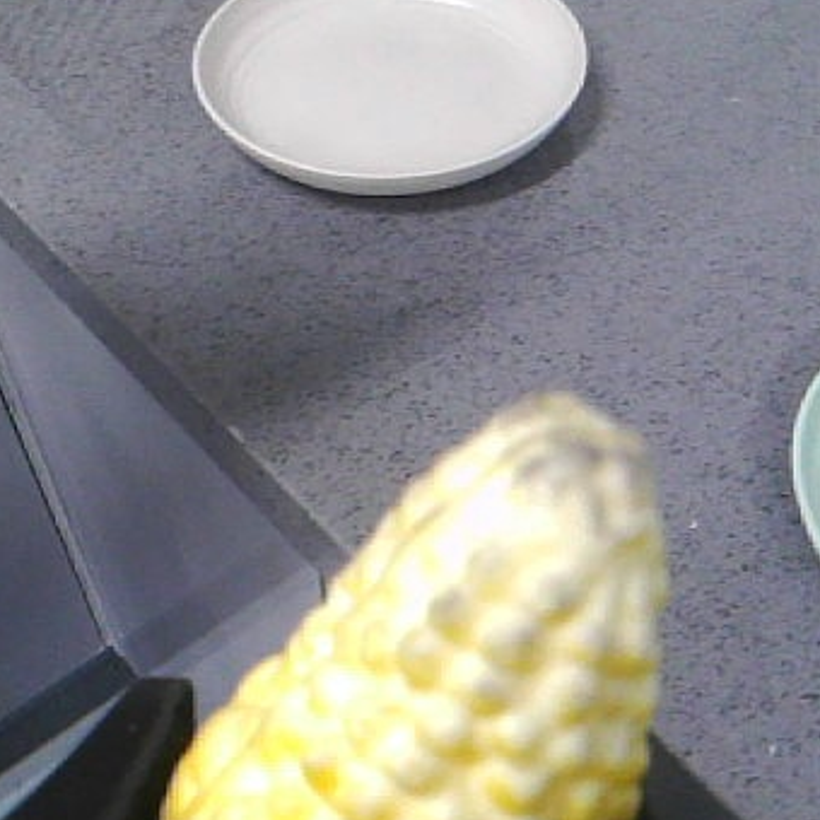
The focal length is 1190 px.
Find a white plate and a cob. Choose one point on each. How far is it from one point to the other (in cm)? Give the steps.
White plate: pixel (367, 71), depth ≈ 63.1 cm
Cob: pixel (401, 813), depth ≈ 7.7 cm
Offset across the image ≈ 23.0 cm
Depth offset = 63.1 - 7.7 = 55.4 cm
Distance = √(offset across the image² + depth offset²) = √(23.0² + 55.4²) = 60.0 cm
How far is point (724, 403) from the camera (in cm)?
48.6
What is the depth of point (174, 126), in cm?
61.8
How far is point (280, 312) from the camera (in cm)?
52.9
